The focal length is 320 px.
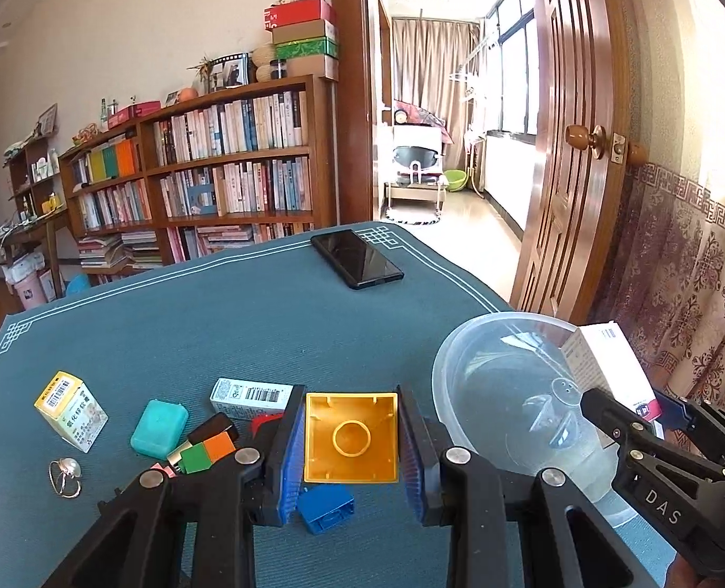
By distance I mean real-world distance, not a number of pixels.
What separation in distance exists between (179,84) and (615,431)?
5.607 feet

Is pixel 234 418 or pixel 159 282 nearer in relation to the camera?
pixel 234 418

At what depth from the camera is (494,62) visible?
3.179 m

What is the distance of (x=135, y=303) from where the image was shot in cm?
37.0

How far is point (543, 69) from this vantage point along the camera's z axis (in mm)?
962

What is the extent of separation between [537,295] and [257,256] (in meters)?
0.926

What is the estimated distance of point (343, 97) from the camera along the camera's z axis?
1084mm

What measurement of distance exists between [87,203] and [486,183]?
4489mm

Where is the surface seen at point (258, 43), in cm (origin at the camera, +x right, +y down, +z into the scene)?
(-40.4, -103.0, 97.1)

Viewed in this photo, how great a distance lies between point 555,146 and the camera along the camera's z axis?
0.876 meters

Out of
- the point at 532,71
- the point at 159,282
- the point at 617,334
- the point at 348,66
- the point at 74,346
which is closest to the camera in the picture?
the point at 617,334

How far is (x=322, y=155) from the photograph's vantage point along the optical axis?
1.066m

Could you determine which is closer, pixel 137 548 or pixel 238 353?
pixel 137 548

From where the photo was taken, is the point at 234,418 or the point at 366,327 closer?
the point at 234,418

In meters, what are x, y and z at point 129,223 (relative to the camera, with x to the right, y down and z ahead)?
(-1.179, -0.378, 1.309)

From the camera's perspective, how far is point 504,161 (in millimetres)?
3444

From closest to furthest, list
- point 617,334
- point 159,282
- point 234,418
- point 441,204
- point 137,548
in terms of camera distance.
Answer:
point 137,548 → point 617,334 → point 234,418 → point 159,282 → point 441,204

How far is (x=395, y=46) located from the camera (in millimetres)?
3722

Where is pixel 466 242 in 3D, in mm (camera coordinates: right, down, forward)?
(910, -458, 2705)

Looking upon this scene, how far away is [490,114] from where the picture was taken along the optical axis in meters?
3.670

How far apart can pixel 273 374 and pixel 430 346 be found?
0.495 feet

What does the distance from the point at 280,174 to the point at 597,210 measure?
3.408ft

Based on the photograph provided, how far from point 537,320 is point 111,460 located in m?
0.412
